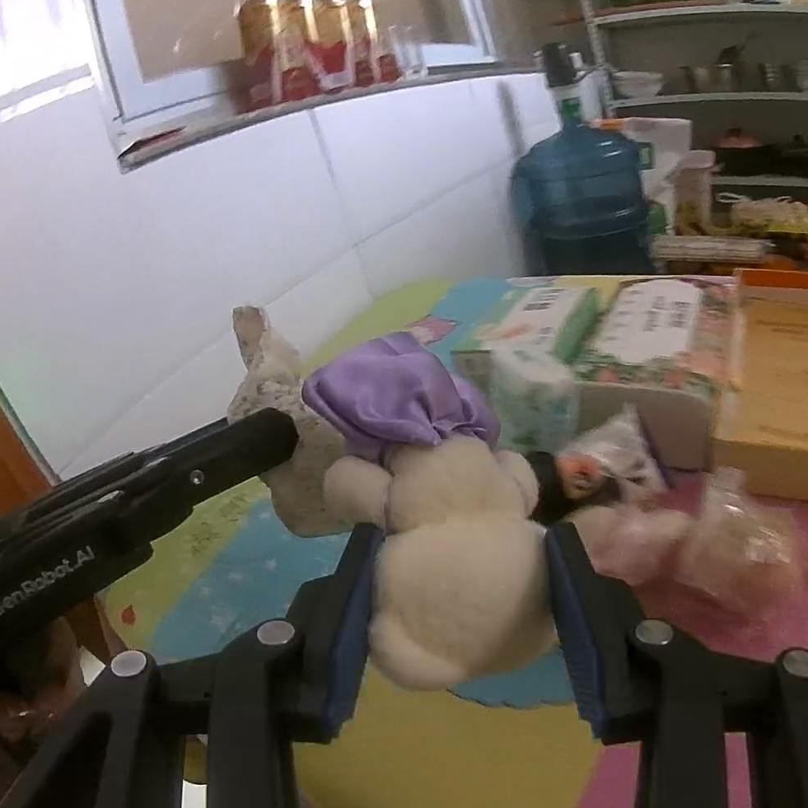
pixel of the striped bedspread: Can't see any striped bedspread
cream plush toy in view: Y
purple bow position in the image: 390,395
